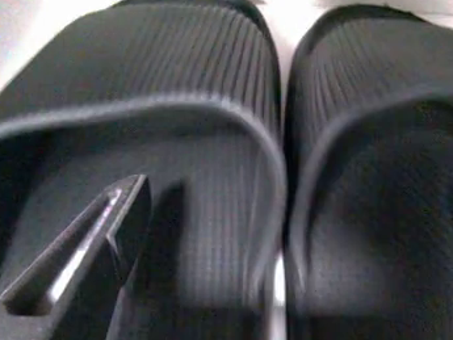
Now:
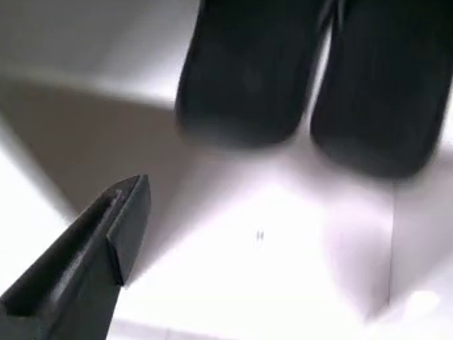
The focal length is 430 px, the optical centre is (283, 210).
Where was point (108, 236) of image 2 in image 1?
on the gripper
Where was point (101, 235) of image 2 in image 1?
on the gripper
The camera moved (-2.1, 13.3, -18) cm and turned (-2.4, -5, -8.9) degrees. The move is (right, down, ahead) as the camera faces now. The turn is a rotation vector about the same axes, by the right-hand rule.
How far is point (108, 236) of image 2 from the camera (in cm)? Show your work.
In image 1: it moves with the camera, so can't triangulate
Depth ≈ 9.7 cm
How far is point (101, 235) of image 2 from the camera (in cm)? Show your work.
In image 1: it moves with the camera, so can't triangulate
Depth ≈ 9.6 cm
